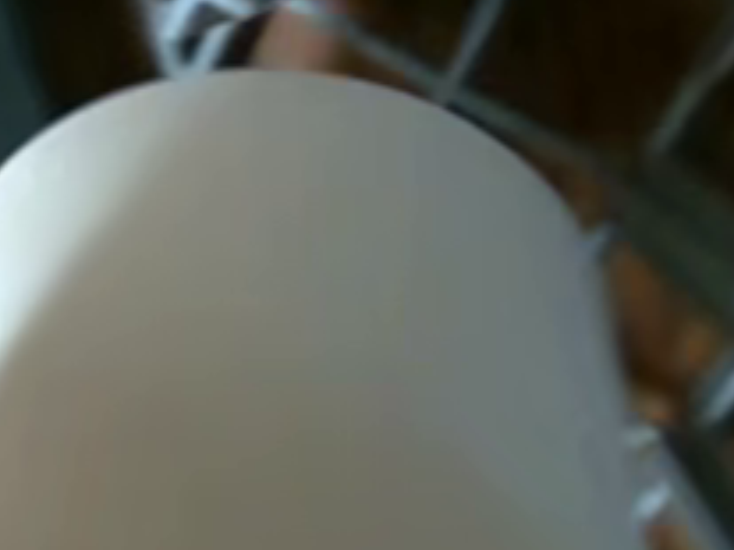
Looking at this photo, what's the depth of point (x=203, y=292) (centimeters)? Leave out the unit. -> 8.7
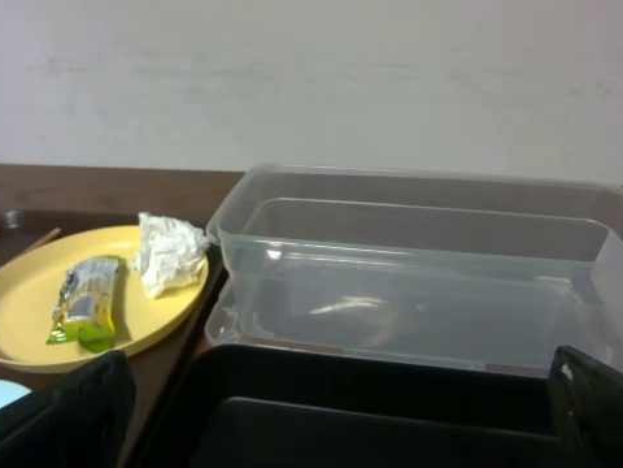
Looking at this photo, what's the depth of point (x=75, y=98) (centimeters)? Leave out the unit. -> 59.5
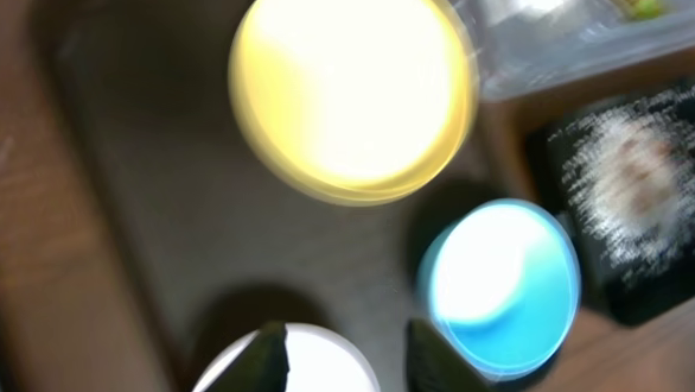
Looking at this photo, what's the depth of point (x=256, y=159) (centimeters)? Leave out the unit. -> 28.1
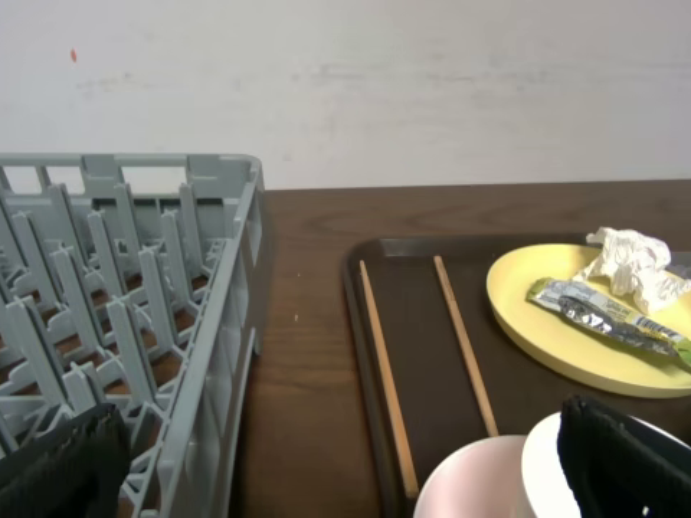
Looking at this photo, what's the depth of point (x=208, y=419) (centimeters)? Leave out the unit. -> 19.4
